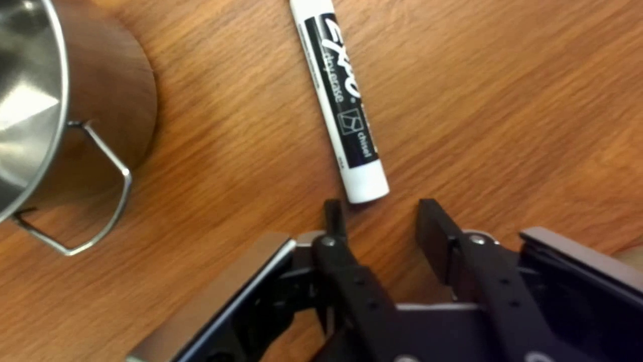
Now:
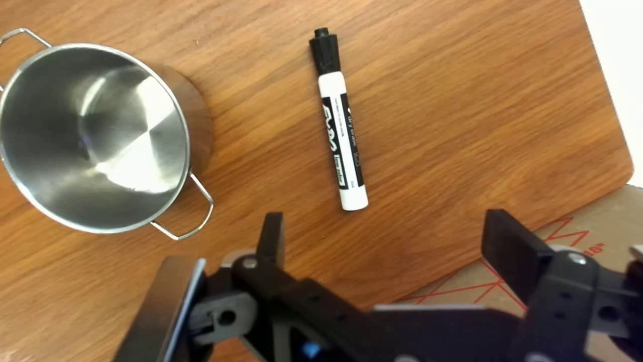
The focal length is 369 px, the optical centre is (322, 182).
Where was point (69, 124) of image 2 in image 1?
out of view
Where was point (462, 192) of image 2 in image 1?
[557, 157]
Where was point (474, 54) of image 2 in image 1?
out of view
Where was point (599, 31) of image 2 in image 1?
out of view
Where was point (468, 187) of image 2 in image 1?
[564, 148]
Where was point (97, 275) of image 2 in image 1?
out of view
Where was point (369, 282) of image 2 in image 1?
hidden
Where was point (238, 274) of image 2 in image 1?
on the gripper
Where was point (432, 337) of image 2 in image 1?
on the gripper
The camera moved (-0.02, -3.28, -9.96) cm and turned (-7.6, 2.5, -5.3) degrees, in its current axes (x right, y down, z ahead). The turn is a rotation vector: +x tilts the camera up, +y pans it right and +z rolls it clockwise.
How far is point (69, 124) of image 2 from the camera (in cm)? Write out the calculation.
Match in image 1: out of view, so can't triangulate
Estimated depth ~ 23.3 cm
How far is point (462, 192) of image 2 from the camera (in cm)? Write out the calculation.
Match in image 1: (557, 157)
Lens distortion: small
Without the rotation = (557, 157) rotated by (7.6, -2.5, 5.3) degrees = (542, 130)
Shift in x = 542 - 462 = 80 px
Pixels from centre = 542 - 322 = 220 px
Depth = (focal length * move right - pixels from centre * move ahead) / shift = (369 * (-0.02) - 220 * (-9.96)) / 80 = (-7.38 - (-2191.2)) / 80 = 2183.82 / 80 = 27.3 cm
